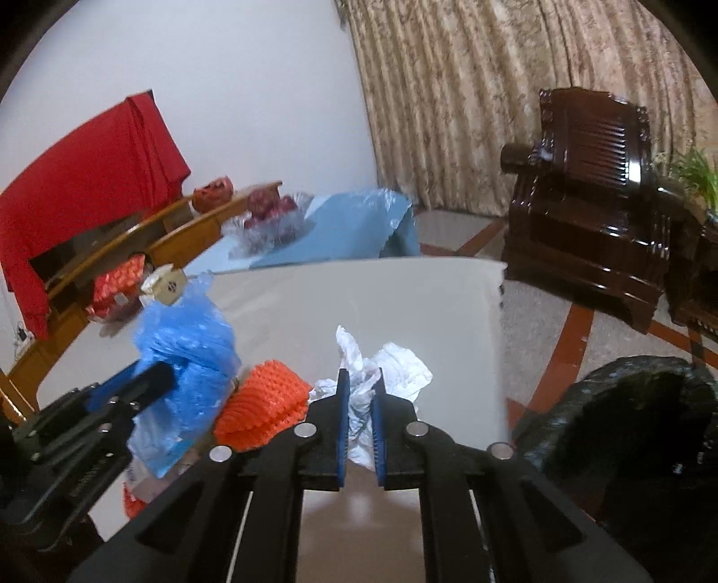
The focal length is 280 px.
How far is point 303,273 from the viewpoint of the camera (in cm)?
50.9

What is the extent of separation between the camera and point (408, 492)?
17.6 cm

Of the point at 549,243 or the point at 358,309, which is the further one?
the point at 549,243

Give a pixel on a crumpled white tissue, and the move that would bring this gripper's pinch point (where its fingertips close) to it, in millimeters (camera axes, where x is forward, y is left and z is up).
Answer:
(386, 368), offset (-1, -12, 7)

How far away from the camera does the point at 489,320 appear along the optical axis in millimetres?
317

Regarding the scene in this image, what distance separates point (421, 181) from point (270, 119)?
4.323ft

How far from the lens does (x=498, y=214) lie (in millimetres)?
1828

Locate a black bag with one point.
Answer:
(628, 431)

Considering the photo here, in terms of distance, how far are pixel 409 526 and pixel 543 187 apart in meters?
1.366

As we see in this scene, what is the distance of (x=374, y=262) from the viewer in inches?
19.16

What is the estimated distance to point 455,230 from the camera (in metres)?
1.759

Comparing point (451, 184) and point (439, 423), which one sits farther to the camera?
point (451, 184)

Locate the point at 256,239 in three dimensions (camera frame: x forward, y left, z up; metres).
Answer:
(0.633, 0.252, 0.163)

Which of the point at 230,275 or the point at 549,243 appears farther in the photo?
the point at 549,243

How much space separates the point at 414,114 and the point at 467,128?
17.97 inches

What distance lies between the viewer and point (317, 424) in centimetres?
8.3

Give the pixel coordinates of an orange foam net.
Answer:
[260,408]

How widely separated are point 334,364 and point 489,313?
0.205 metres

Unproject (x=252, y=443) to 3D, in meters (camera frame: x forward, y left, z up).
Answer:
(0.216, 0.097, -0.125)

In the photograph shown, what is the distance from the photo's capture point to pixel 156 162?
912mm
